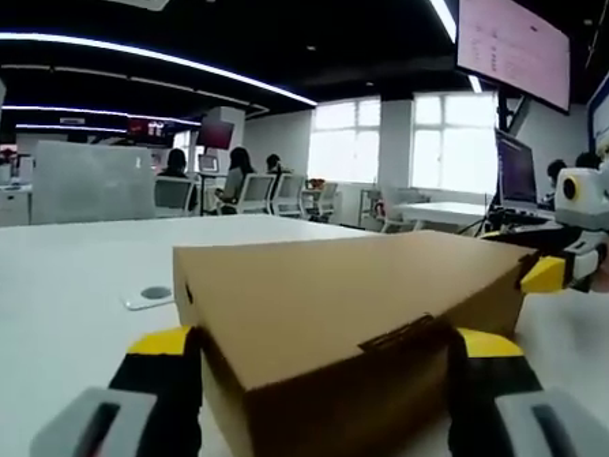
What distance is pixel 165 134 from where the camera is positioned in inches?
118.81

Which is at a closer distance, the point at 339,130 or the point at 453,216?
the point at 453,216

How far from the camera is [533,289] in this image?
165mm

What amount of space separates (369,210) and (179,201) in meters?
3.336

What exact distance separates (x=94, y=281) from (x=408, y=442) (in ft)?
1.297

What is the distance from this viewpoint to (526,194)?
0.789m

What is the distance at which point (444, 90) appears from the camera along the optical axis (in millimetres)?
4274

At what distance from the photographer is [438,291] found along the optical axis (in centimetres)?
13.3

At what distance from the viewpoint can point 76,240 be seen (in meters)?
0.473

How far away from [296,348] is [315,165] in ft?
20.005

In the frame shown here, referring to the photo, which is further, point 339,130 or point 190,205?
point 339,130

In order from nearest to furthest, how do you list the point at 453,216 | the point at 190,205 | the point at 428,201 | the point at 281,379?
the point at 281,379 < the point at 453,216 < the point at 190,205 < the point at 428,201

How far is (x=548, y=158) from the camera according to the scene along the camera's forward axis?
10.297ft

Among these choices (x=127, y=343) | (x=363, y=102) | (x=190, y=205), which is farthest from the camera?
(x=363, y=102)

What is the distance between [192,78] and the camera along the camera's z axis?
4.318m

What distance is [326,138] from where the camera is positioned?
19.055 feet

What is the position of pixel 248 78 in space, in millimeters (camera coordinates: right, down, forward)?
(-949, -2436, 4194)

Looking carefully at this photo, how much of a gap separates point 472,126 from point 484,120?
25.1 centimetres

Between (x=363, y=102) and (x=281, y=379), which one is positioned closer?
(x=281, y=379)

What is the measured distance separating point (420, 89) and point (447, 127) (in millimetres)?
888

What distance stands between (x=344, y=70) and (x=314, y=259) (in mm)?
4745

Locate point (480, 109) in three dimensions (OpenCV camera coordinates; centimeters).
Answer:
(300.4, -199.7, 394.1)

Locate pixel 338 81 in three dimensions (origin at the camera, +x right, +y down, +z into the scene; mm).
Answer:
(564, -2510, 4432)
